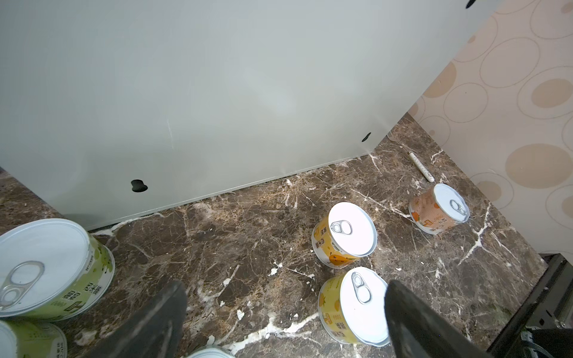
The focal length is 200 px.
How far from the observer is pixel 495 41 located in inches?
20.27

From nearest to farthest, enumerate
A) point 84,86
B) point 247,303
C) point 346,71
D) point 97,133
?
1. point 84,86
2. point 97,133
3. point 346,71
4. point 247,303

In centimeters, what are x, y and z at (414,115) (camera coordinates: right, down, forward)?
(46.8, -21.1, 71.6)

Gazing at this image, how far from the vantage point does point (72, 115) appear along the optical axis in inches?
5.58

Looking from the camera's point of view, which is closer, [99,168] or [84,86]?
[84,86]

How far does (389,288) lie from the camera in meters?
0.09

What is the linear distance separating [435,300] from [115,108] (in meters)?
0.47

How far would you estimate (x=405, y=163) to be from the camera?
1.659ft

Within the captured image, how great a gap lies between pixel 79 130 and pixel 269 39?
0.16 m

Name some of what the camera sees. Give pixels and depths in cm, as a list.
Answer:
- marble floor [236,248]: 28.3 cm
- orange can [439,207]: 36.2 cm

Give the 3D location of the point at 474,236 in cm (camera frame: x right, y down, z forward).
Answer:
(41.2, 11.8, 43.2)

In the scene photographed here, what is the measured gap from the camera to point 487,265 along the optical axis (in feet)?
1.31

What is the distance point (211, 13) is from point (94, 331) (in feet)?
0.96

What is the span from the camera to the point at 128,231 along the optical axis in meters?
0.26

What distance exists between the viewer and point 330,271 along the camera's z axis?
304 mm

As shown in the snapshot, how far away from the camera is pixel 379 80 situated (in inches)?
10.66

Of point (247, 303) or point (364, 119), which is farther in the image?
point (364, 119)

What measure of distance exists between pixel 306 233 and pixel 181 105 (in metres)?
0.24
